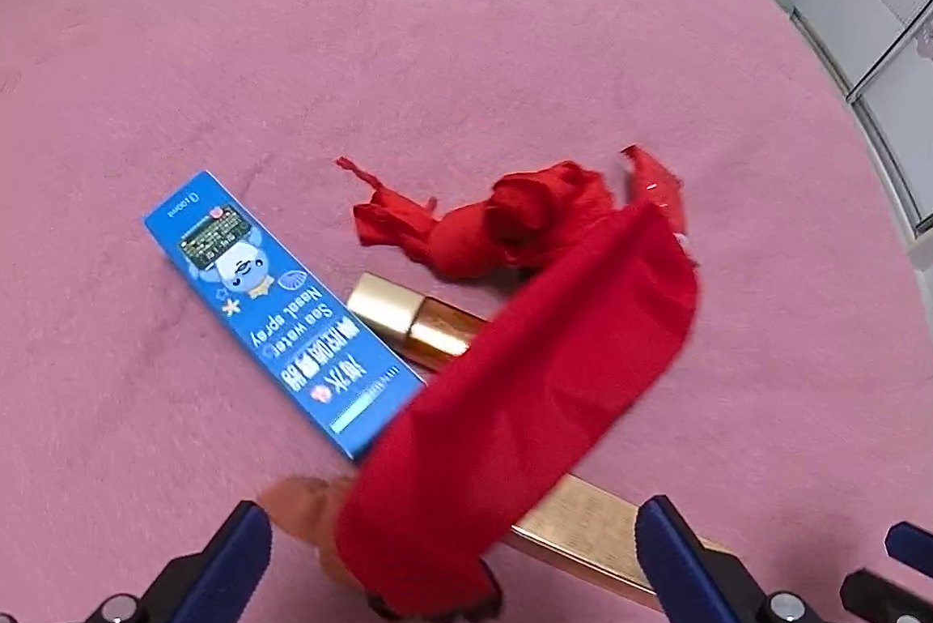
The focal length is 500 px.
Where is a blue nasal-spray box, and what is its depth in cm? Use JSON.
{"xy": [341, 374], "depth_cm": 20.1}
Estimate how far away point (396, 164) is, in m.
0.279
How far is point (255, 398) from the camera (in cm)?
23.4
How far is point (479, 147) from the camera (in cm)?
28.7
